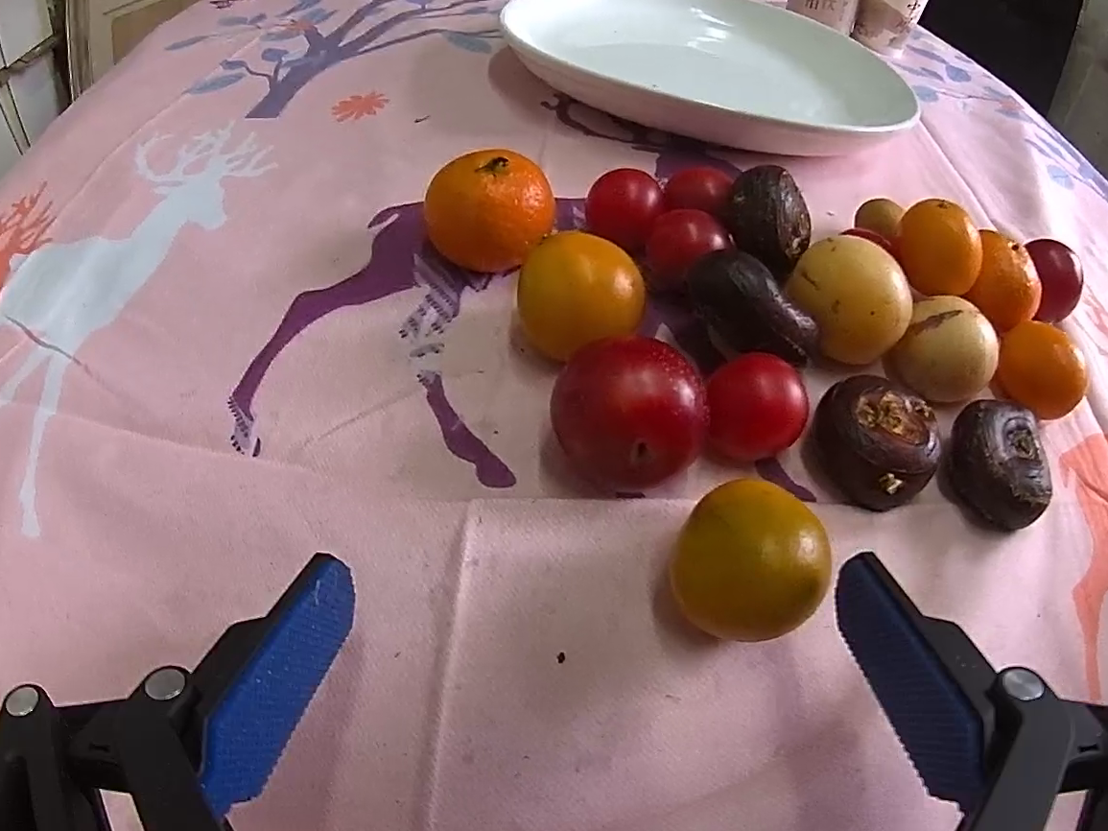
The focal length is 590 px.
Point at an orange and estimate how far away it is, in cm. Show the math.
Pixel: (492, 199)
Edges: (444, 257), (530, 160)
Size in the image = sqrt((530 - 444)**2 + (257 - 160)**2) = 130 px
Actual size ~ 4.3 cm
Depth = focal length * actual size / size in the image = 590 * 4.3 / 130 = 19.5 cm
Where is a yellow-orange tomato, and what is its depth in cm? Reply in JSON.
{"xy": [939, 238], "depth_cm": 17.8}
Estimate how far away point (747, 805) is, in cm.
10.6
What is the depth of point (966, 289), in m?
0.185
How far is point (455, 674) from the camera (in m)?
0.122
